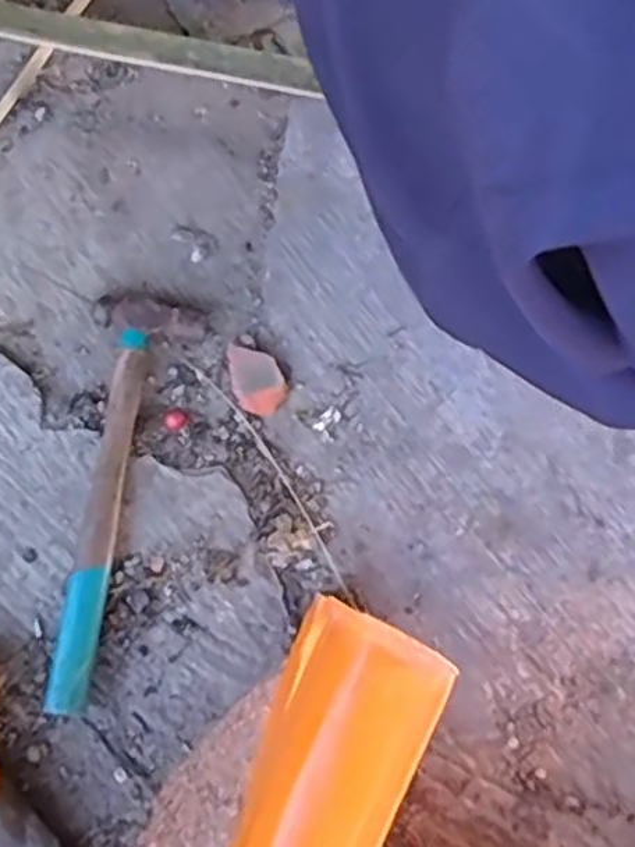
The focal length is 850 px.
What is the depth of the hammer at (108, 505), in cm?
57.6
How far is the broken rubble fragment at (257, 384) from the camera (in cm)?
60.1
